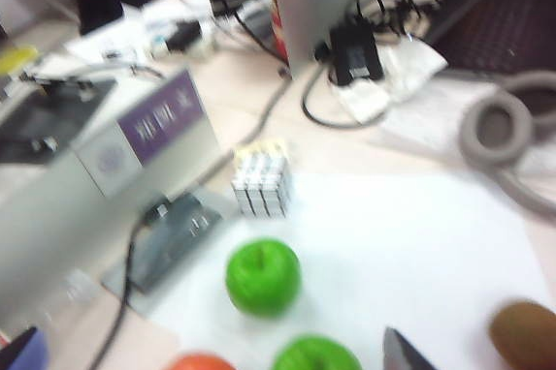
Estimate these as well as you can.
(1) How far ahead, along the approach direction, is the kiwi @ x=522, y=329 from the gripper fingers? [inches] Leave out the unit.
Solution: 7.2
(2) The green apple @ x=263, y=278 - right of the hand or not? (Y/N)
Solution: Y
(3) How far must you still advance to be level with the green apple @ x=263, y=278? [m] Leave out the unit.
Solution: 0.250
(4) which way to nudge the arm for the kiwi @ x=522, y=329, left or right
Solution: right
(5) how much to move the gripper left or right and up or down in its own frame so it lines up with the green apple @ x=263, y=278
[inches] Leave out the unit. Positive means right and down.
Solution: (0.6, 8.9)
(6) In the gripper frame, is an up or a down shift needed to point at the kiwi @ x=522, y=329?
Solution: down
